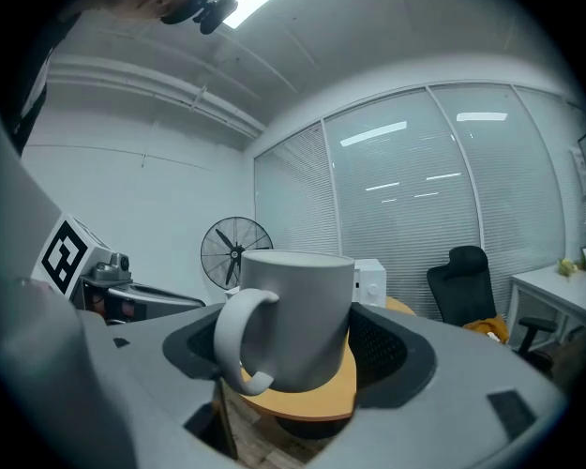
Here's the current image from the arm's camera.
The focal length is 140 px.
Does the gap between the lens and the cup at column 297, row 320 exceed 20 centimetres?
no
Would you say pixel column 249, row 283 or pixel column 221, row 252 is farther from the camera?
pixel column 221, row 252
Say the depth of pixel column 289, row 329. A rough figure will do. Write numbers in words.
eight centimetres
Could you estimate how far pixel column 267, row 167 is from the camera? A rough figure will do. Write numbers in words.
one hundred seventy centimetres
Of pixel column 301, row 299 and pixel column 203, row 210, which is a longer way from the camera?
pixel column 203, row 210
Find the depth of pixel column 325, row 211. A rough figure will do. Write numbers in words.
one hundred twenty-four centimetres
